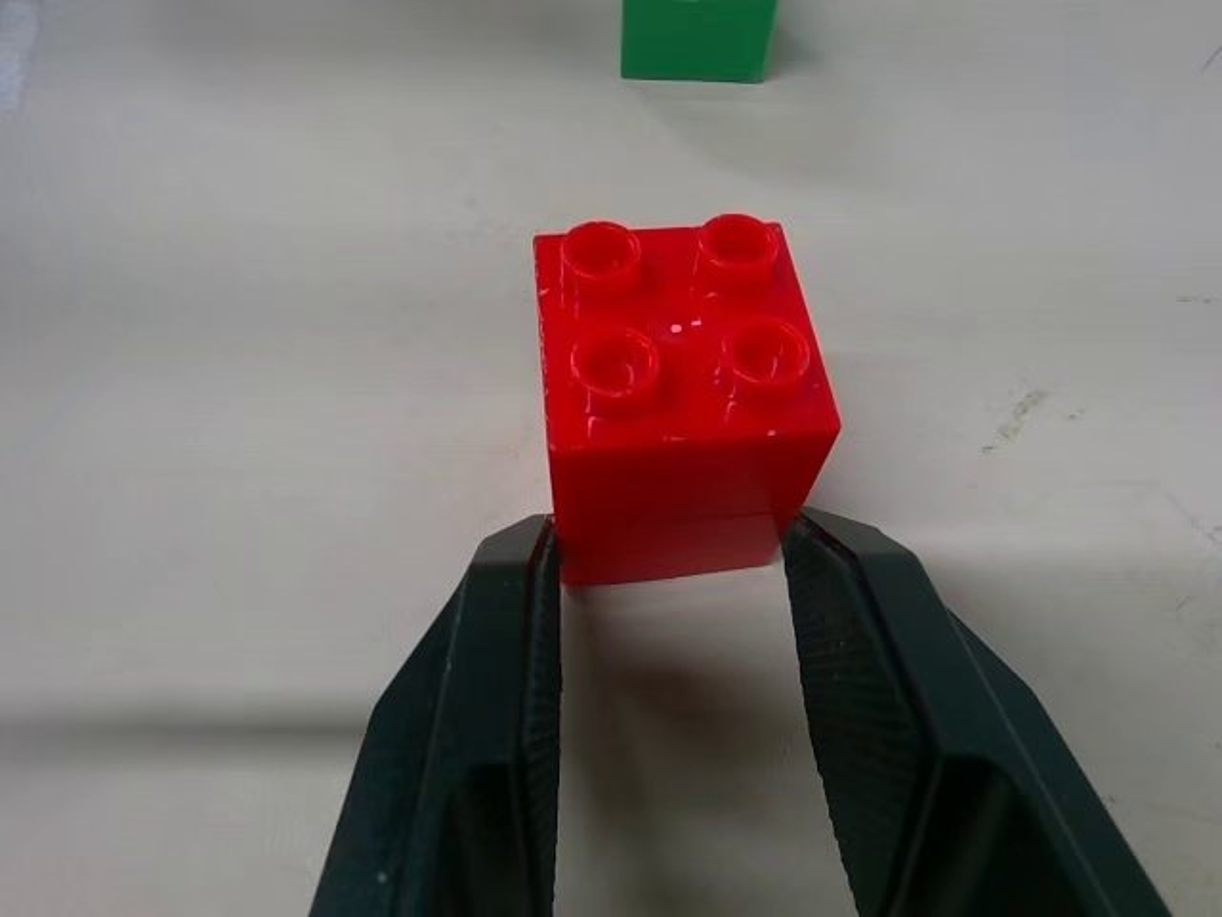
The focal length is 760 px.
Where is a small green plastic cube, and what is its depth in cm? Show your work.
Pixel: (676, 39)
Endpoints: (623, 41), (768, 41)
Span in the image = 768 - 623 = 145 px
Actual span ≈ 2.9 cm
Depth = focal length · actual span / span in the image = 760 · 2.9 / 145 = 15.2 cm
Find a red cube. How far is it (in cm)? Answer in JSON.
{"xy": [694, 421], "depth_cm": 7.8}
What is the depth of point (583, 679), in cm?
9.8
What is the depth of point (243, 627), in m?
0.100
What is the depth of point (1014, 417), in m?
0.119
